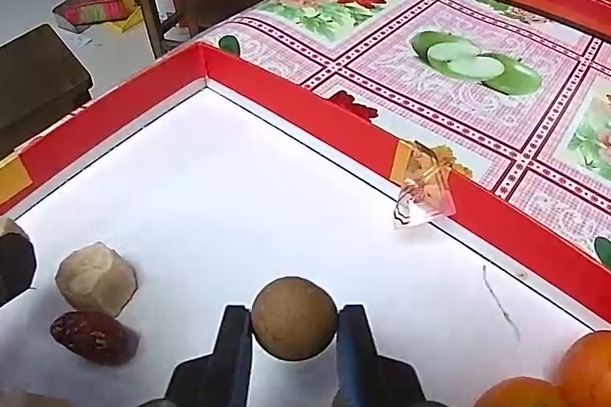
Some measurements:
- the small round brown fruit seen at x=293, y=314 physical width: 2 centimeters
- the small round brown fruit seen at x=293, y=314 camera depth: 11 centimeters
